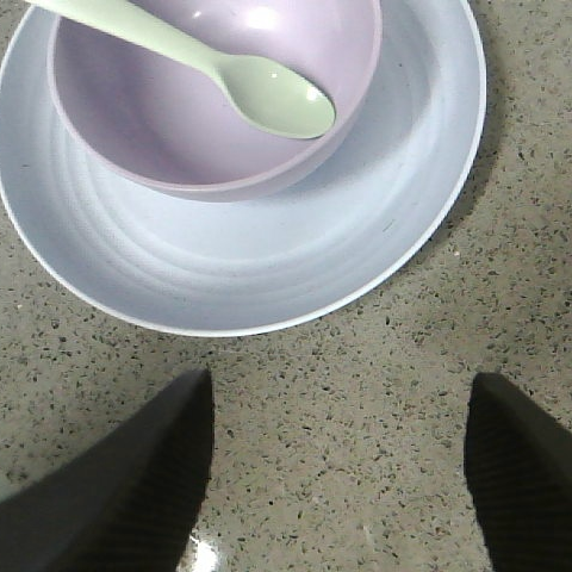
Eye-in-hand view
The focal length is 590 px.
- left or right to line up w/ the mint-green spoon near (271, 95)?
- Confirmed: left.
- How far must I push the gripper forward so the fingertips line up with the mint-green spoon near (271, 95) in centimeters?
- Still 18 centimeters.
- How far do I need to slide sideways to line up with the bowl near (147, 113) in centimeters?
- About 9 centimeters left, I think.
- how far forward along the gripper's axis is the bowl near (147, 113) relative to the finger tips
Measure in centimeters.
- Around 18 centimeters to go.
